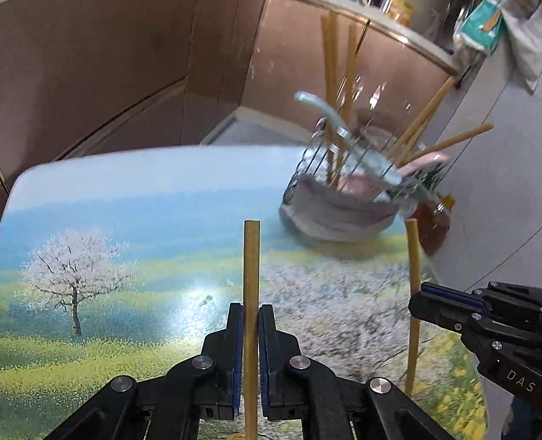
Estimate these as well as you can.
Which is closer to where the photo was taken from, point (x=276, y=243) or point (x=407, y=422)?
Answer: point (x=407, y=422)
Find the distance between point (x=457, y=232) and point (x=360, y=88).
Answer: roughly 740 mm
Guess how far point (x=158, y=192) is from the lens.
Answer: roughly 294 mm
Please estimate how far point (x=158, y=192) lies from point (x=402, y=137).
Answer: roughly 303 mm
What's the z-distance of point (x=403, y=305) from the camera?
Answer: roughly 287 mm
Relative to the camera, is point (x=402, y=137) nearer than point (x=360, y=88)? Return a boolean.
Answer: true
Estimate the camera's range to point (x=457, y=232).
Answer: roughly 808 mm
